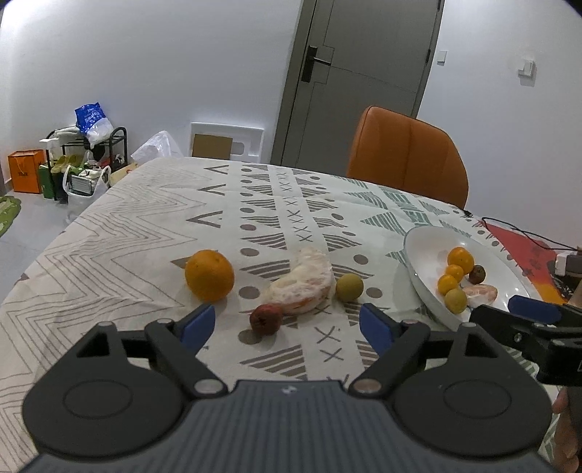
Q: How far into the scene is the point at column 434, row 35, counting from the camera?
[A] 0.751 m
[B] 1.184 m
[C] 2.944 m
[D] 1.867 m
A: B
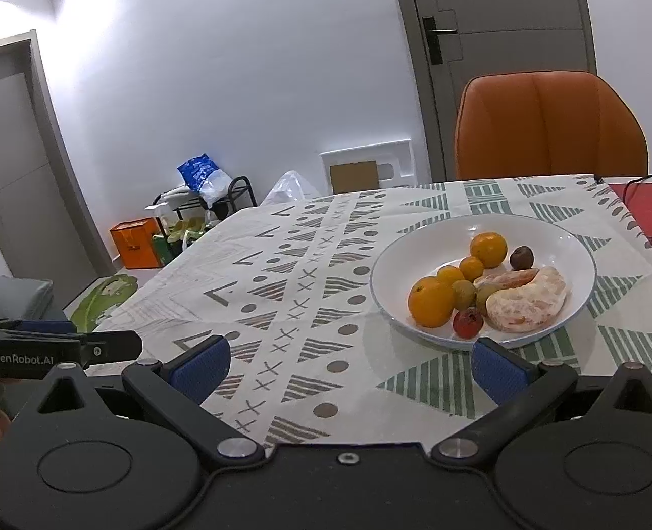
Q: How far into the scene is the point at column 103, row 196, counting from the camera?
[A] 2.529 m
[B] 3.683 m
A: A
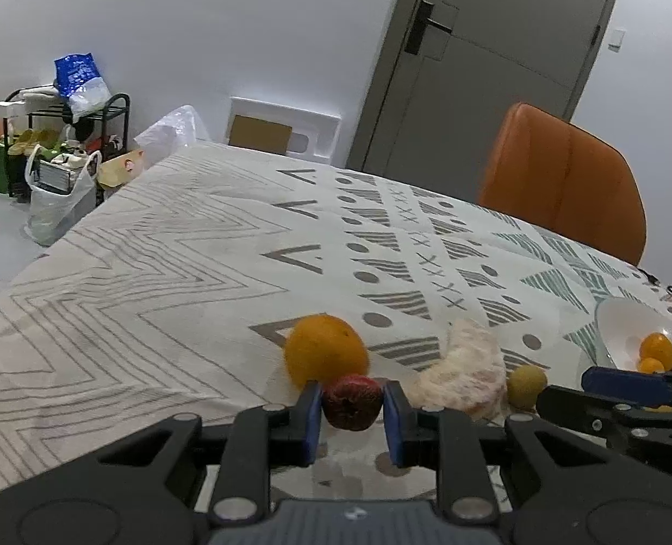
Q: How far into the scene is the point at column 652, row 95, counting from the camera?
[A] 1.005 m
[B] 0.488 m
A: A
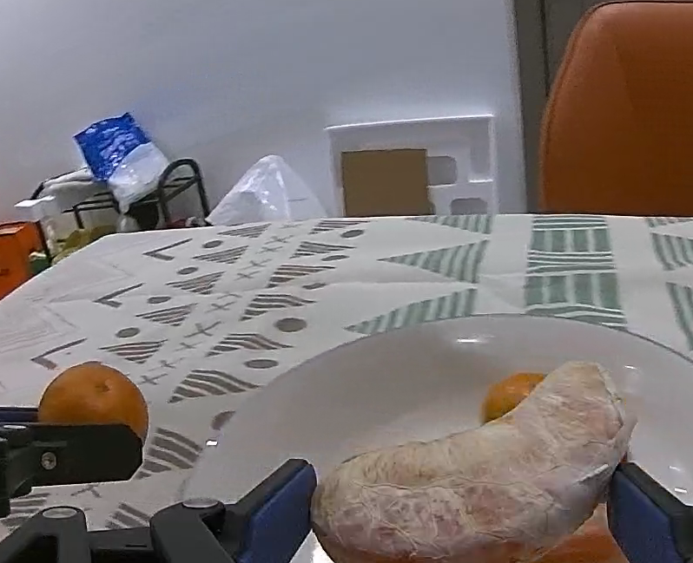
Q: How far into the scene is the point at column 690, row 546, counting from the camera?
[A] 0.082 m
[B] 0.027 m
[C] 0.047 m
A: A
